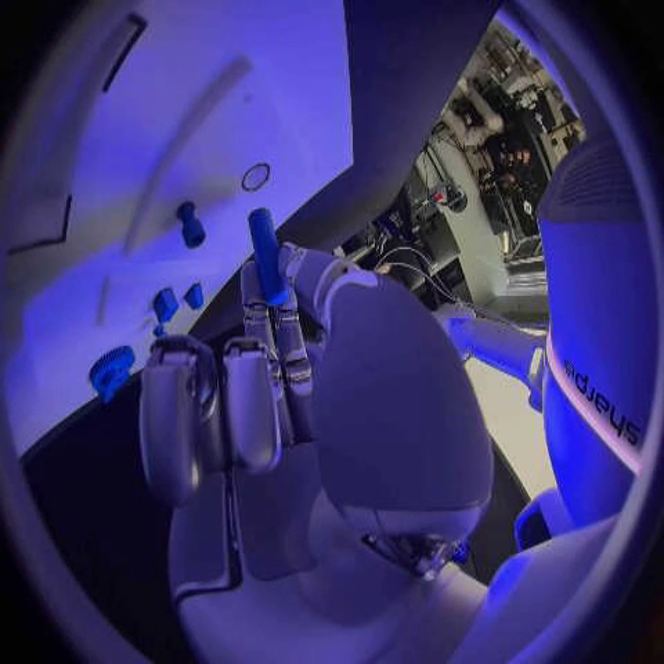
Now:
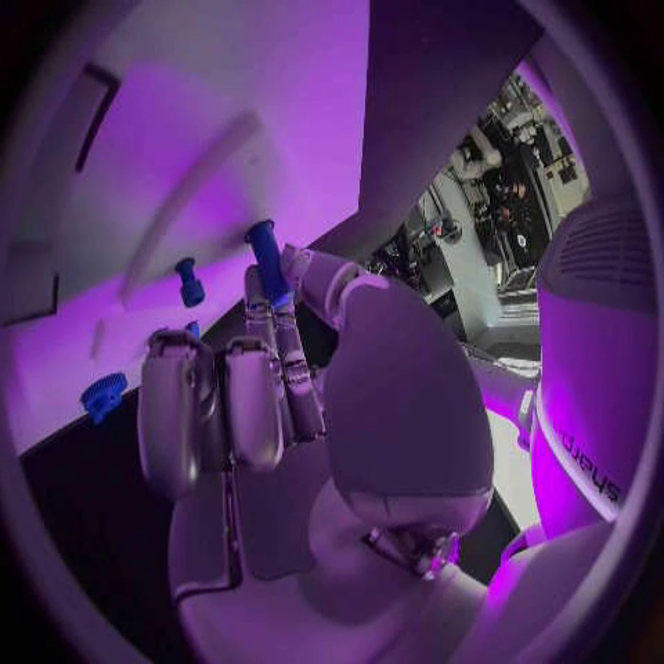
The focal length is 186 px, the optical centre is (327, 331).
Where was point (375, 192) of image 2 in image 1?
[370, 145]
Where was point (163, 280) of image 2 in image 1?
[166, 228]
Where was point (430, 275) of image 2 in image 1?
[436, 243]
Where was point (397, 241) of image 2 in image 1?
[400, 209]
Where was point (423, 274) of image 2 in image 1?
[428, 241]
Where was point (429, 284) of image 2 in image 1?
[434, 251]
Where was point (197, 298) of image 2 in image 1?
[197, 236]
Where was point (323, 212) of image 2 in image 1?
[318, 163]
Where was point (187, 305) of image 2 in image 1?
[189, 245]
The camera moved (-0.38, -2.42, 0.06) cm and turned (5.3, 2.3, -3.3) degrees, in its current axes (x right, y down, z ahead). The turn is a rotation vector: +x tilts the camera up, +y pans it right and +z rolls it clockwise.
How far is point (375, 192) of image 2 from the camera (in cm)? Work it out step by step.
Same point in image 1: (370, 145)
Lens distortion: too large to triangulate
Estimated depth: about 18.0 cm
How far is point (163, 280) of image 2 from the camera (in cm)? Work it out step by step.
Same point in image 1: (166, 228)
Lens distortion: too large to triangulate
Estimated depth: about 8.1 cm
